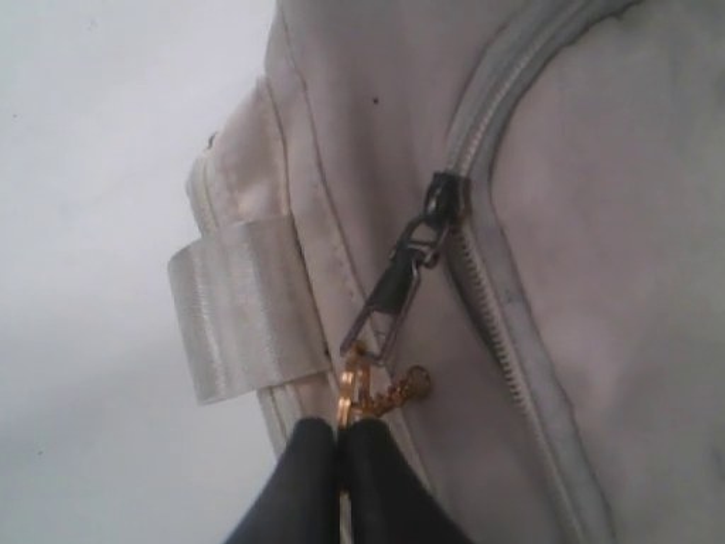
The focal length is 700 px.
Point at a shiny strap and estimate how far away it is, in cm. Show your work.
Pixel: (251, 332)
Edge pixels: (225, 228), (265, 388)
Size in the image = √((265 − 225)² + (388 − 228)²) = 165 px
Real size ≈ 3.9 cm
Distance from the camera = focal length × real size ÷ size in the image = 700 × 3.9 ÷ 165 = 16.5 cm
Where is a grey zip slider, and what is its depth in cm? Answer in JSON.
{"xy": [390, 286], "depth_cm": 16.4}
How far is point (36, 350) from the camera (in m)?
0.328
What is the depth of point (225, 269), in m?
0.167
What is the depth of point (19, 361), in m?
0.329
